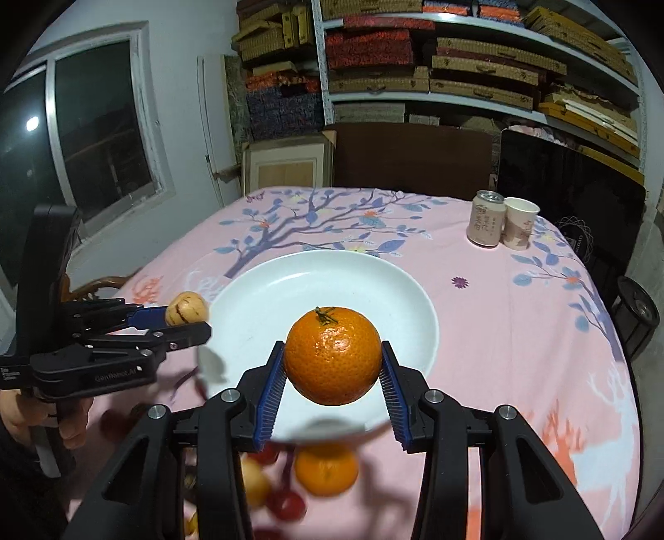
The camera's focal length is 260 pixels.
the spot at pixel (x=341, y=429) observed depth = 17.2 centimetres
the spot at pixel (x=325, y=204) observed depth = 58.5 centimetres
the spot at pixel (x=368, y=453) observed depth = 17.8 centimetres
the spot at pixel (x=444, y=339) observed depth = 26.4 centimetres
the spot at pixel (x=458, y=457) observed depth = 4.7 centimetres
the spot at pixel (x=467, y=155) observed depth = 101.2 centimetres
